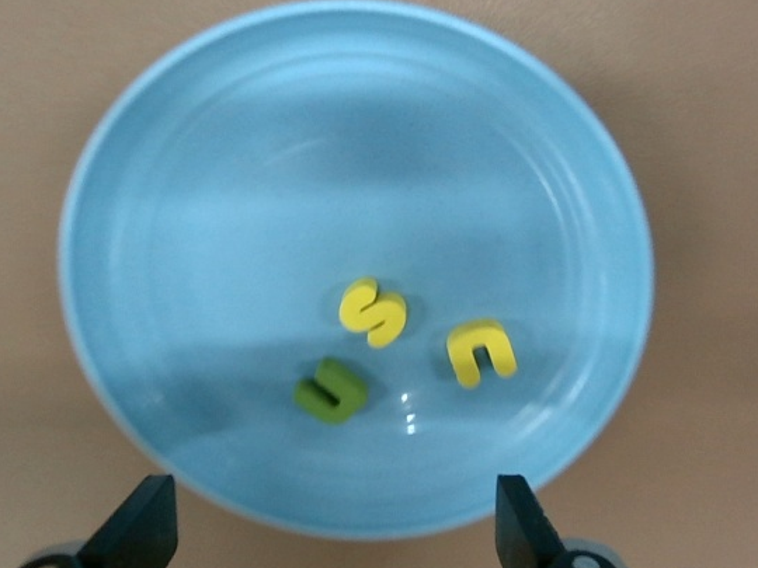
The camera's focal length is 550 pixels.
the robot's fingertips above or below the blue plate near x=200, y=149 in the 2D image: Below
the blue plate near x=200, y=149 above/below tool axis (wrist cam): Up: 10.4 cm
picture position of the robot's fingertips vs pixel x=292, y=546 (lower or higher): Higher
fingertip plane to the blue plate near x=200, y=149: 2.6 cm
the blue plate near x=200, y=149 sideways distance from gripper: Left: 4.7 cm
